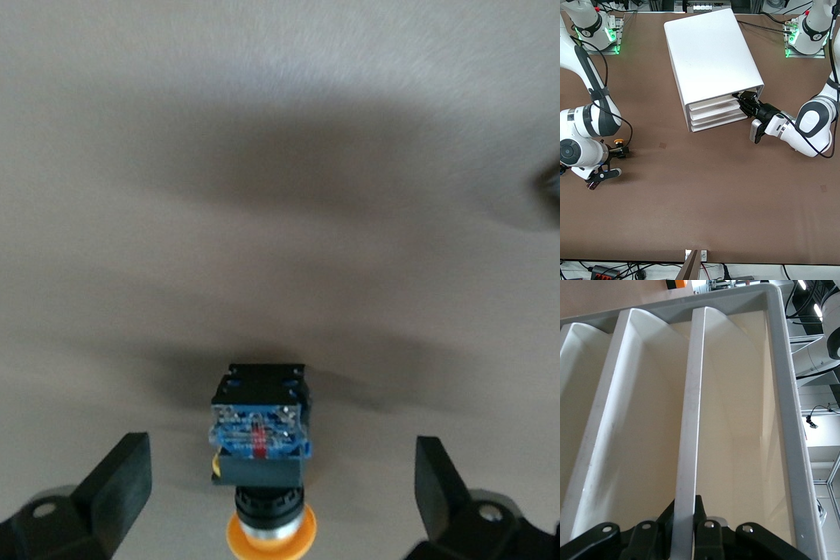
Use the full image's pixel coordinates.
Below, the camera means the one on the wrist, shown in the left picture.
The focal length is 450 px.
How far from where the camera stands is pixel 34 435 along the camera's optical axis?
21.9 cm

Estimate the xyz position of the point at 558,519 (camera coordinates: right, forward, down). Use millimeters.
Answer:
(130, 199, 112)

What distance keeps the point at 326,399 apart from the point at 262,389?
0.033 meters

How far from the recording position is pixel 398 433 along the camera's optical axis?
19.3cm

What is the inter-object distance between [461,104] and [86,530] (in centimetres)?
15.8

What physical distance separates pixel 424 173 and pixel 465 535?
0.110 metres

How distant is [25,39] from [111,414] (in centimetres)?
15.0

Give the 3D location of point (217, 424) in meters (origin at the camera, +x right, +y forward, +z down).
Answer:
(-0.023, 0.171, 0.054)

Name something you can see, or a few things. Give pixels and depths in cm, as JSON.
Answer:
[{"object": "yellow button", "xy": [264, 448], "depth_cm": 17.1}]

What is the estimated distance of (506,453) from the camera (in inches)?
7.45

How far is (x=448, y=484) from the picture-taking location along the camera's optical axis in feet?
0.376

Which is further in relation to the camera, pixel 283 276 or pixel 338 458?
pixel 338 458

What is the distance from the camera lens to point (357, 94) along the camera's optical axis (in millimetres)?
146

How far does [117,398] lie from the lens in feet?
0.673

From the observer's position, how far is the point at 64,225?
0.583ft

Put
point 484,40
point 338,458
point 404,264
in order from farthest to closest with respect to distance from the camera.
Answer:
point 338,458, point 404,264, point 484,40

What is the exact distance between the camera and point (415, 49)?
139 millimetres

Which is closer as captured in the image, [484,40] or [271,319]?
[484,40]
